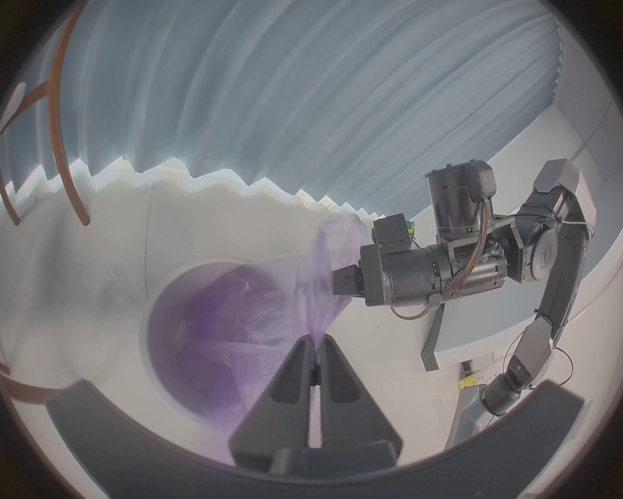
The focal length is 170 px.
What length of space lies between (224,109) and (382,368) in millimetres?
1116

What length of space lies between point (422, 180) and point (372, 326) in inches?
44.63

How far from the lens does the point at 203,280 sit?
227 millimetres

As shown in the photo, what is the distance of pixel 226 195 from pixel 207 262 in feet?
1.575

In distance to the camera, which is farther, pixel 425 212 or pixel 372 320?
pixel 425 212

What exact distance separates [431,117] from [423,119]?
51 mm

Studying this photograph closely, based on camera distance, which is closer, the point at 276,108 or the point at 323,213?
the point at 276,108

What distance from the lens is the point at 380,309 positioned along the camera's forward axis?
2.745 ft

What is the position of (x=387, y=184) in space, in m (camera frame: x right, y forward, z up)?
(0.518, 1.044, 0.448)

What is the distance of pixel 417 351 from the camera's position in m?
0.868

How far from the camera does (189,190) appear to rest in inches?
19.59

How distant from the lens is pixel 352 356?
57.2 cm

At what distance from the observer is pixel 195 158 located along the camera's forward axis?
438 millimetres

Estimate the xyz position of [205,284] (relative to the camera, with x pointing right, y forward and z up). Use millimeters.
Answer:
(-165, 234, -53)

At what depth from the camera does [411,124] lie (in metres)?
0.641

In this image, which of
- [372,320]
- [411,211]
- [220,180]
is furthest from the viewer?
[411,211]

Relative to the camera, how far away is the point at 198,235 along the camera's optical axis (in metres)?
0.452

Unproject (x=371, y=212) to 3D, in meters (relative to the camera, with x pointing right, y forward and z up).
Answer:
(0.494, 1.323, 0.311)

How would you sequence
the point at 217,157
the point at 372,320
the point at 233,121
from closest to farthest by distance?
1. the point at 233,121
2. the point at 217,157
3. the point at 372,320

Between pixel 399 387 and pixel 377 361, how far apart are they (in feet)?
0.779

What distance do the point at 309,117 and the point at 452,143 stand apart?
3.237ft

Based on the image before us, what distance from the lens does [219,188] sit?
1.929ft

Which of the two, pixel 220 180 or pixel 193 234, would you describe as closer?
pixel 193 234
